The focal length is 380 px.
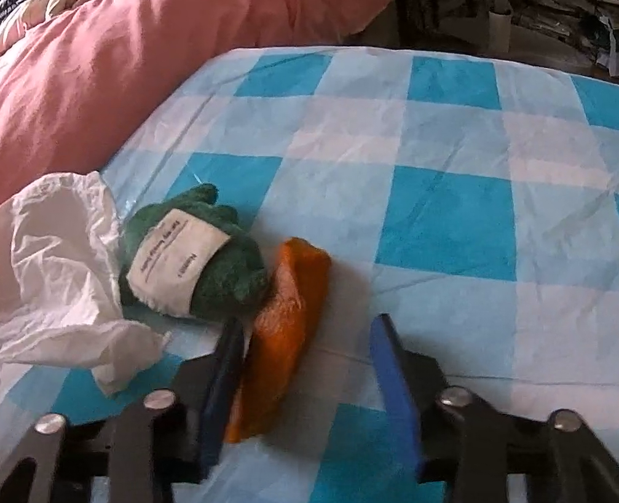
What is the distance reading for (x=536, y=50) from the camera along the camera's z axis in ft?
2.195

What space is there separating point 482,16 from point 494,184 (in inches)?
45.45

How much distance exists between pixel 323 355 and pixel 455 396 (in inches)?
2.29

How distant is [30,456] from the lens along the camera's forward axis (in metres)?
0.053

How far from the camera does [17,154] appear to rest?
19.0cm

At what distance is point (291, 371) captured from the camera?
0.368 feet

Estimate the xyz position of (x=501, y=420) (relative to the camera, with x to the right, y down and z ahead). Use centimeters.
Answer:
(4.1, 3.6, 6.7)

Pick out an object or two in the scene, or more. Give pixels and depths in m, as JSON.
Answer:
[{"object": "crumpled white plastic bag", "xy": [45, 289], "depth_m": 0.147}, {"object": "white paper label", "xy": [191, 269], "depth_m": 0.128}, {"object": "orange elongated soft scrap", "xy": [286, 332], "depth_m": 0.117}]

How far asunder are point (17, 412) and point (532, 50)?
1.000 metres

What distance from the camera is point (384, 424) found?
0.360ft

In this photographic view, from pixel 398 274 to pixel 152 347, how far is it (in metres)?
0.091

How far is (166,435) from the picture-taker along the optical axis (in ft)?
0.231

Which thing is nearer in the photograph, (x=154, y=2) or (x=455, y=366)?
(x=455, y=366)

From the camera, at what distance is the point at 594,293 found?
0.382ft

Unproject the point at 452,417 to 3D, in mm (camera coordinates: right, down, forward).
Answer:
(31, 36, 71)

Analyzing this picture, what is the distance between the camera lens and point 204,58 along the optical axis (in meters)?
0.290

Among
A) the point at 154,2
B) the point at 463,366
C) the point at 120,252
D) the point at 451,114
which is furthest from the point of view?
the point at 154,2

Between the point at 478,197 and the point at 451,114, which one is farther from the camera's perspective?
the point at 451,114
